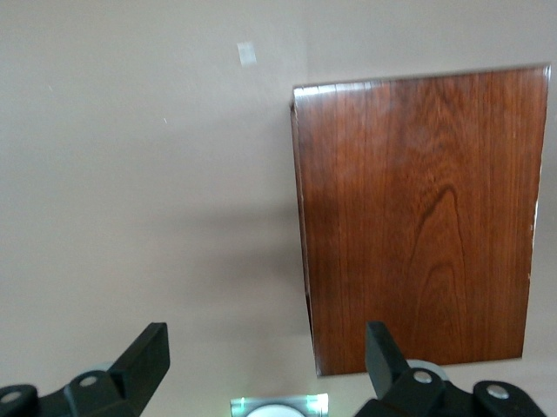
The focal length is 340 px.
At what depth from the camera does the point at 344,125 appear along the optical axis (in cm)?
33.9

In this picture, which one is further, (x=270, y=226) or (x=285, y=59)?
(x=270, y=226)

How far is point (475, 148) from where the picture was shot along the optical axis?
1.136ft

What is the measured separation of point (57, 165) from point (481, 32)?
0.711 m

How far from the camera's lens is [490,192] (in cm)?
35.8

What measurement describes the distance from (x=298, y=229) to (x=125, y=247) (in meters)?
0.308

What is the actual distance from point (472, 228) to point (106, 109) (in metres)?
0.549

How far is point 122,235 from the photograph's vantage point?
0.590m

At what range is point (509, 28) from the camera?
0.512 metres

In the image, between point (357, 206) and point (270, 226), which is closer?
point (357, 206)

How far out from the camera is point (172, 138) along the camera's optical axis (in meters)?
0.549

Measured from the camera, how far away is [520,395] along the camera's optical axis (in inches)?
3.76

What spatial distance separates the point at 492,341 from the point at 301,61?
1.527 feet

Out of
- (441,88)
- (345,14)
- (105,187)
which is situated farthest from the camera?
(105,187)

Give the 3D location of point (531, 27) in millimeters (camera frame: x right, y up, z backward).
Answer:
(381, 282, -511)

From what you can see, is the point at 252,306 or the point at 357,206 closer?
the point at 357,206

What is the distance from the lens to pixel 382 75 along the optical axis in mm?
527

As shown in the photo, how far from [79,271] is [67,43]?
0.381m

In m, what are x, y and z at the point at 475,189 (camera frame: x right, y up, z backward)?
(0.207, 0.024, -0.357)

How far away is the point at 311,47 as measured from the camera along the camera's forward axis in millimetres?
516

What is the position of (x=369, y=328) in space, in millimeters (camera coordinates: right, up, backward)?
(38, -50, -145)

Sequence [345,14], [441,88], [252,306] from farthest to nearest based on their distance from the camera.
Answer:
[252,306], [345,14], [441,88]

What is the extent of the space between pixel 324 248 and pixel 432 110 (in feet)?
0.591
